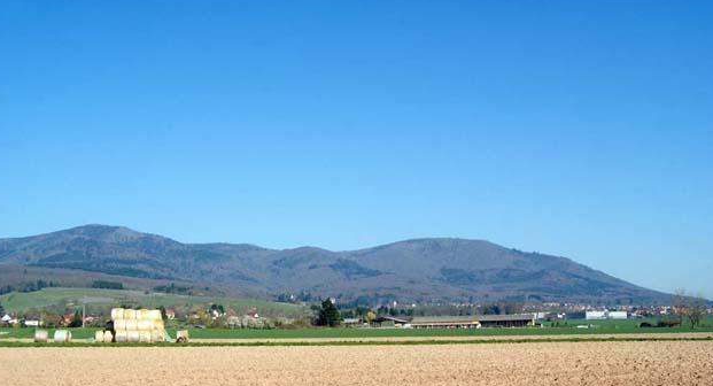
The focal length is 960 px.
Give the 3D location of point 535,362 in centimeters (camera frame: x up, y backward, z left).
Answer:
(-840, -4753, -888)

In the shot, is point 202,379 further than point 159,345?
No

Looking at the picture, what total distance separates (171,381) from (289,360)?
14.1m

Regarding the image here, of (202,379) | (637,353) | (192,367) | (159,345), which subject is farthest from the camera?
(159,345)

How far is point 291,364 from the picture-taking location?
47.5m

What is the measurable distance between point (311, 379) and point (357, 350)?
23.3 m

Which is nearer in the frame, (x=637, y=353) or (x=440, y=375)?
(x=440, y=375)

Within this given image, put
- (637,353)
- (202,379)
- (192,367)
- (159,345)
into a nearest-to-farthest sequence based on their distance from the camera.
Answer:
1. (202,379)
2. (192,367)
3. (637,353)
4. (159,345)

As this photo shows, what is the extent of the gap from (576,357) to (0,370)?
94.9ft

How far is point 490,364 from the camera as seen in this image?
46.1 m

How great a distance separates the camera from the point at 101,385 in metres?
36.3

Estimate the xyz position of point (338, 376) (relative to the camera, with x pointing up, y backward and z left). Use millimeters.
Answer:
(-7676, -40198, 770)

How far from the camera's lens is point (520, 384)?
35.6m

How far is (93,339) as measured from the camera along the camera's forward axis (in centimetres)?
7943

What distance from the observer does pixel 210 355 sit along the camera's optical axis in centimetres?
5665

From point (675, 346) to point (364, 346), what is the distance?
70.6 ft

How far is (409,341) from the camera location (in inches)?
3002

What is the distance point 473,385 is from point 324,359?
18.5m

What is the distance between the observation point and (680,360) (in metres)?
48.9

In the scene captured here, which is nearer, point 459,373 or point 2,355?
point 459,373

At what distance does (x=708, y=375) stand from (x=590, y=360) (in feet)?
34.0

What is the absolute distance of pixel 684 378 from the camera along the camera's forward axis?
3755 centimetres

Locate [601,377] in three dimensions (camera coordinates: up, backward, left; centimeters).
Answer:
(-735, -3821, -975)
